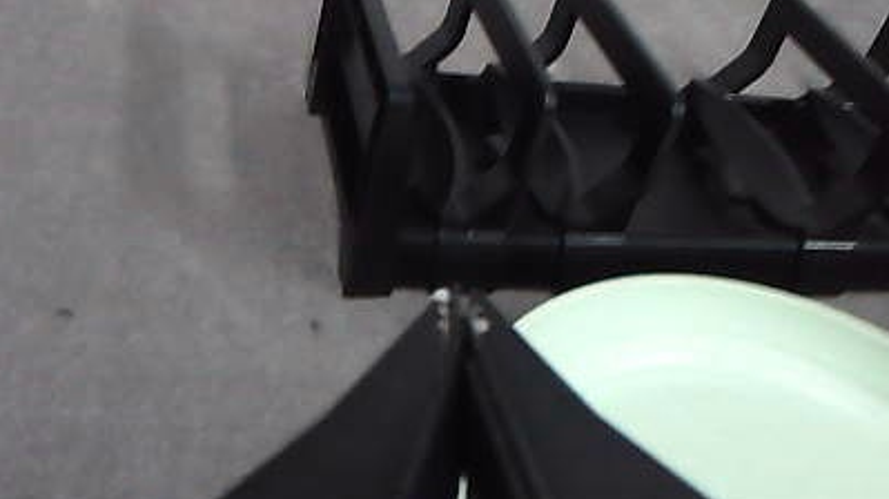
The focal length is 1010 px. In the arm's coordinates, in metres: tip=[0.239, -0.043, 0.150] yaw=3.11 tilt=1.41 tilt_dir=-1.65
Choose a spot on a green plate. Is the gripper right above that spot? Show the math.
Green plate: pixel (778, 433)
Where the gripper would land: below the image
Gap right in the image ~ 0.132 m
Gap up in the image ~ 0.134 m
Image right, in the arm's axes = (cos(yaw), sin(yaw)) = (cos(3.11), sin(3.11)) = (-1.000, 0.032)
Image up, in the arm's axes = (-sin(yaw), cos(yaw)) = (-0.032, -1.000)
Move = gap right * image right + gap up * image up = 0.132 * (-1.000, 0.032) + 0.134 * (-0.032, -1.000) = (-0.136, -0.130) m
Goal = tip + move = (0.239, -0.043) + (-0.136, -0.130) = (0.103, -0.173) m
Distance to move = sqrt((-0.136)**2 + (-0.130)**2) = 0.188 m
Lined up (within 0.02 m)? 0.188 >= 0.02, so no
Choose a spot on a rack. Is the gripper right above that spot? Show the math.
Rack: pixel (375, 121)
Where the gripper would land: below the image
Gap right in the image ~ -0.010 m
Gap up in the image ~ 0.167 m
Image right, in the arm's axes = (cos(yaw), sin(yaw)) = (cos(3.11), sin(3.11)) = (-1.000, 0.032)
Image up, in the arm's axes = (-sin(yaw), cos(yaw)) = (-0.032, -1.000)
Move = gap right * image right + gap up * image up = -0.010 * (-1.000, 0.032) + 0.167 * (-0.032, -1.000) = (0.005, -0.167) m
Goal = tip + move = (0.239, -0.043) + (0.005, -0.167) = (0.244, -0.210) m
Distance to move = sqrt(0.005**2 + (-0.167)**2) = 0.167 m
Lined up (within 0.02 m)? 0.167 >= 0.02, so no
